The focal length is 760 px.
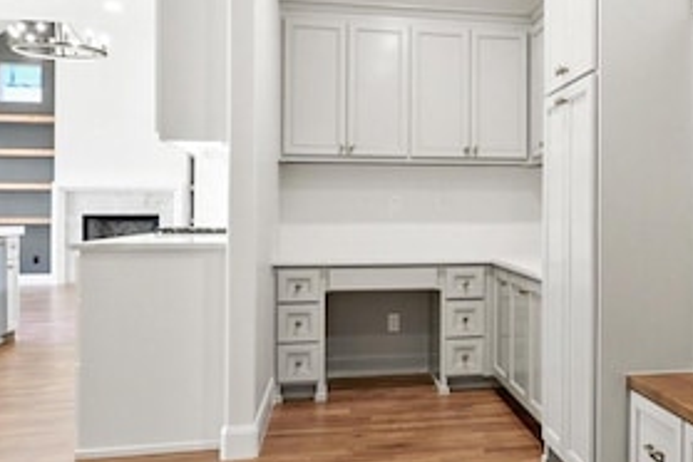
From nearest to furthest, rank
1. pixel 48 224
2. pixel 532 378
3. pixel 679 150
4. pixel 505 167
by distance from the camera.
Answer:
pixel 679 150, pixel 532 378, pixel 505 167, pixel 48 224

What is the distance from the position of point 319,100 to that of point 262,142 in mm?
1148

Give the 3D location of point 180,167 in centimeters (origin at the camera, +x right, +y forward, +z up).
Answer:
(-234, 1202, 94)

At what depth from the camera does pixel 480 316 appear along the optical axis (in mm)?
4770

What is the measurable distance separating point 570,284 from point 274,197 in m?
2.38

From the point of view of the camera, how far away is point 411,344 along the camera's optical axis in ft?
17.4

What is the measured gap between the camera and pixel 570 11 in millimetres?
3006

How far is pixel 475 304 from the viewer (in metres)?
4.77

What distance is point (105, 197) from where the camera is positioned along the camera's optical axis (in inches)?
475

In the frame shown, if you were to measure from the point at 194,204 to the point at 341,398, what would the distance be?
348 cm

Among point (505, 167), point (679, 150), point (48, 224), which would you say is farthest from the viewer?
point (48, 224)

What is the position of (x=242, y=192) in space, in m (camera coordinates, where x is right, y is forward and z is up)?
(-0.45, 3.72, 0.18)

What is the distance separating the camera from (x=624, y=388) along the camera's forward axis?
264cm

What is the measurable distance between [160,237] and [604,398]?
2.72 m

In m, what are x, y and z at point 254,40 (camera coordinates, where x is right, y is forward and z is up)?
(-0.40, 3.73, 0.89)

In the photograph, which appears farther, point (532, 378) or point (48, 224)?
point (48, 224)

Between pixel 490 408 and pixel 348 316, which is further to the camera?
pixel 348 316

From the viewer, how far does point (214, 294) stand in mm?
3890

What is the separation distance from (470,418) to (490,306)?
2.69 ft

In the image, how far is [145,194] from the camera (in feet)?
39.5

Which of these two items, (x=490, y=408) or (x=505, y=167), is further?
(x=505, y=167)

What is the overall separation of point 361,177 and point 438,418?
6.01ft

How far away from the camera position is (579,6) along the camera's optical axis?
288 cm
